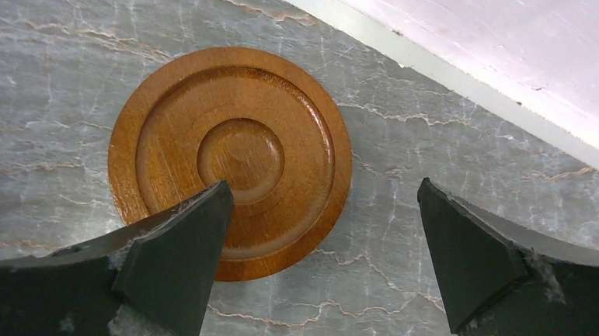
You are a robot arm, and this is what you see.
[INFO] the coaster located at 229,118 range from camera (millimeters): 160
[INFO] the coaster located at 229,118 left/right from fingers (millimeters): left by 45
